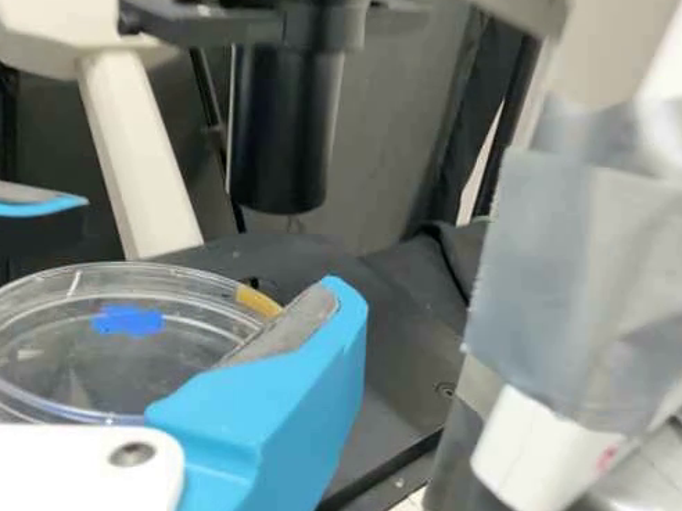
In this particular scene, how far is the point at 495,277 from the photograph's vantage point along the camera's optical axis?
0.14 meters

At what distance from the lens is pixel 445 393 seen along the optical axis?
28.9cm

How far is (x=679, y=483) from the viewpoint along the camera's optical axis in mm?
147

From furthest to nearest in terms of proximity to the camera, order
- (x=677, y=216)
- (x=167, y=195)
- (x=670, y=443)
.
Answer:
1. (x=167, y=195)
2. (x=670, y=443)
3. (x=677, y=216)

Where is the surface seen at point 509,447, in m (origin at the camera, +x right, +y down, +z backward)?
(0.038, 0.043, -0.140)

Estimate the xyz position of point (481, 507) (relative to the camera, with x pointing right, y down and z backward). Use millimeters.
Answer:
(41, 73, -181)

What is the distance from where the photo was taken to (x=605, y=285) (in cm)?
11.9

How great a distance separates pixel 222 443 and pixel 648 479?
0.12 meters

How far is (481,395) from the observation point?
0.581 feet

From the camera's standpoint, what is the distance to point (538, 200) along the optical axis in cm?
12.5

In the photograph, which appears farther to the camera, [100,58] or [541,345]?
[100,58]

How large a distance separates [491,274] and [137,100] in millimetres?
331

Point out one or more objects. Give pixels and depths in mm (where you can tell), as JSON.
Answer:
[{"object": "cream microscope", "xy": [140, 158], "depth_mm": 383}, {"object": "clear round petri dish", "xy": [60, 373]}]

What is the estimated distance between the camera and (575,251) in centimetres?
12.1

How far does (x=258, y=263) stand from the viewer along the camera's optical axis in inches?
13.03

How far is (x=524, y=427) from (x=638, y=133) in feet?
0.22

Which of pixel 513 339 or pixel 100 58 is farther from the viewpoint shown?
pixel 100 58
